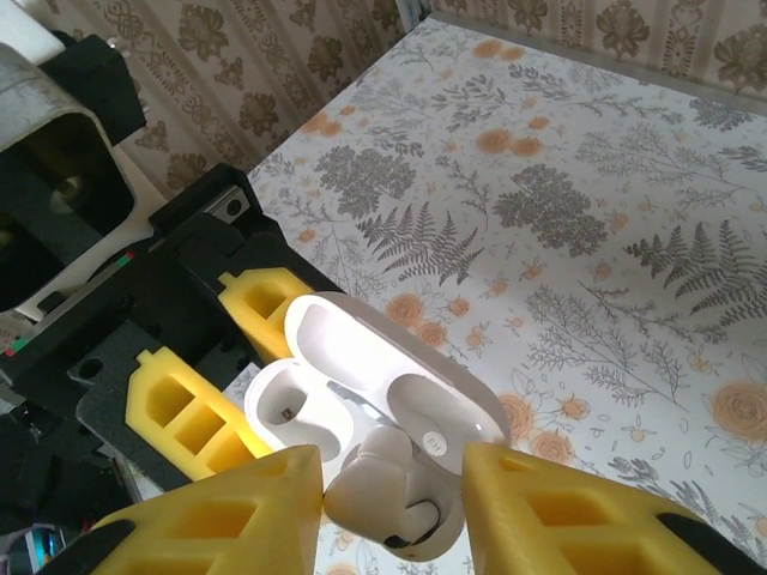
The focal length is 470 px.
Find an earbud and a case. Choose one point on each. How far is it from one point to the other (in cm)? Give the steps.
Earbud: at (366, 502), depth ≈ 9.3 cm
Case: at (344, 344), depth ≈ 10.9 cm
Offset in the image plane ≈ 3.0 cm
Depth offset = 10.9 - 9.3 = 1.6 cm
Distance = √(offset in the image plane² + depth offset²) = √(3.0² + 1.6²) = 3.4 cm
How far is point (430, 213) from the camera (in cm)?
53.2
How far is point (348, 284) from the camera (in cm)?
52.0
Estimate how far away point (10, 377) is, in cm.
11.7
